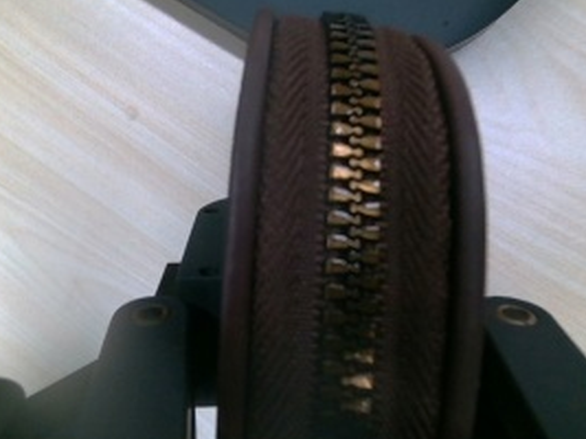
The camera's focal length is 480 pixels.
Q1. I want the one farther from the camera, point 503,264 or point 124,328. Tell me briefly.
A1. Point 503,264 sits farther back.

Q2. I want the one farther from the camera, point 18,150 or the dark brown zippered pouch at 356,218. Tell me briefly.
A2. Point 18,150 sits farther back.

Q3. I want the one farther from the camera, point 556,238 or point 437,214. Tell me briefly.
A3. Point 556,238 sits farther back.

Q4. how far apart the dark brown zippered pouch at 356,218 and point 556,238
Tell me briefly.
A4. About 6.5 inches, straight-line.

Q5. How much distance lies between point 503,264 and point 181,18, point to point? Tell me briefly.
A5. I get 6.7 inches.

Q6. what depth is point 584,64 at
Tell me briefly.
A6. Point 584,64 sits about 7.4 inches away.

